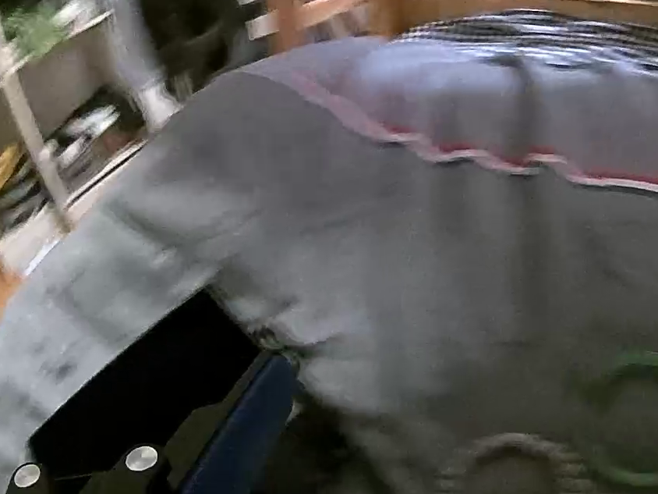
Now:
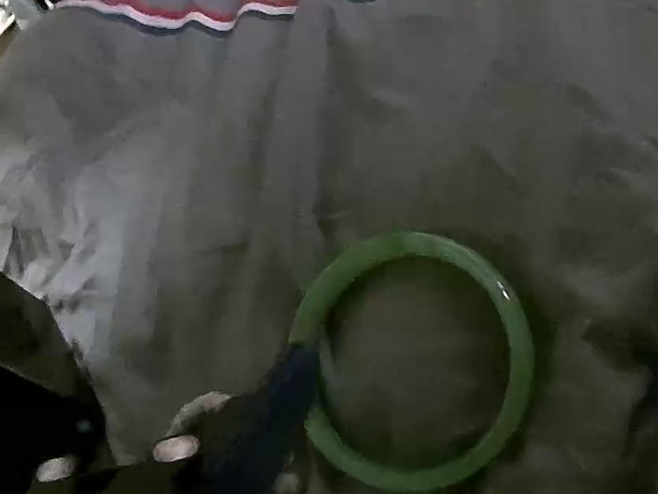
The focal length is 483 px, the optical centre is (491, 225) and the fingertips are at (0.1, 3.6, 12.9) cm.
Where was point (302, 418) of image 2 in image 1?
[589, 449]
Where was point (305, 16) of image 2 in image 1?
[546, 191]
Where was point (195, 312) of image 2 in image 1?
[492, 381]
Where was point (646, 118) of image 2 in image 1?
out of view
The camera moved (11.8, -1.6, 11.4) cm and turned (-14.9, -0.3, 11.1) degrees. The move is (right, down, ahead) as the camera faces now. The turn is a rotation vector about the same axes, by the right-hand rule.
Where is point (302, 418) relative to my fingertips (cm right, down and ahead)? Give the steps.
In image 1: (589, 449)
Lens distortion: too large to triangulate
Depth ~ 11.2 cm
Right of the camera ~ -4.9 cm
Down from the camera ~ 5.0 cm
From the fingertips = (right, down, depth) - fingertips = (-4.9, 5.0, 11.2) - (0.1, 3.6, 12.9) = (-5.0, 1.4, -1.7) cm
Between the fingers? no
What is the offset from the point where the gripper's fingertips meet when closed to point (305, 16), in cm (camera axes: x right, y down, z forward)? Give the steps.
In image 1: (546, 191)
Lens distortion: too large to triangulate
Depth ~ 21.0 cm
Right of the camera ~ -9.2 cm
Down from the camera ~ -10.3 cm
From the fingertips = (right, down, depth) - fingertips = (-9.2, -10.3, 21.0) - (0.1, 3.6, 12.9) = (-9.3, -13.9, 8.1) cm
Between the fingers? no
